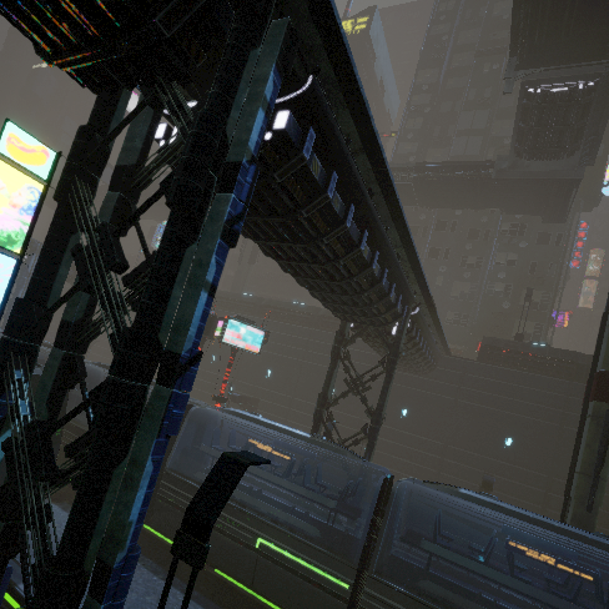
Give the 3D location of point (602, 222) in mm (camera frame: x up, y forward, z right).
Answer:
(14640, 81444, 54895)

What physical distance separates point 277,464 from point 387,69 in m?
64.8

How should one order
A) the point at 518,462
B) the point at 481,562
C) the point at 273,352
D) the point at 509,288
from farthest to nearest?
the point at 509,288 > the point at 273,352 > the point at 518,462 > the point at 481,562

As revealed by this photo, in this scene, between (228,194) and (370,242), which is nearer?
(228,194)

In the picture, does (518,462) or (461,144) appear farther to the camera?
(461,144)

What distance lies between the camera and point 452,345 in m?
40.2

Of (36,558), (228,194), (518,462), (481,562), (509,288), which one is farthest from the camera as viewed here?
(509,288)

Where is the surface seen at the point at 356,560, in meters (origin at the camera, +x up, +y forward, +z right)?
(-7.57, 11.27, 1.51)

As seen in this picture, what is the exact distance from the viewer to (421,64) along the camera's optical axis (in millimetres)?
50122

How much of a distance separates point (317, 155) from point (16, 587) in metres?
12.8

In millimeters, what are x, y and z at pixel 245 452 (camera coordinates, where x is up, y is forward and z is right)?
(-1790, 4619, -720)

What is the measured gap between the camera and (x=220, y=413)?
1368 inches

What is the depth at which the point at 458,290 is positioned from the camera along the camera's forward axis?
41.9m

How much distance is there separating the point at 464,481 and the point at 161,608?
2707 centimetres

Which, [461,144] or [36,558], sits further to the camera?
[461,144]

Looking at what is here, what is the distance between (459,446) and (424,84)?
4069 cm

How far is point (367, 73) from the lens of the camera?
58.2 meters

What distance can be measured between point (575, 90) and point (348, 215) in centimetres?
2395

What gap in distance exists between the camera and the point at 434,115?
4909 cm

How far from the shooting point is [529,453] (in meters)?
25.7

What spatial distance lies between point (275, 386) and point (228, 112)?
97.6 ft

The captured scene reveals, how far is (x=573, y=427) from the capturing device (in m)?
25.4

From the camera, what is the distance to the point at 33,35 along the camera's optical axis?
5534 millimetres
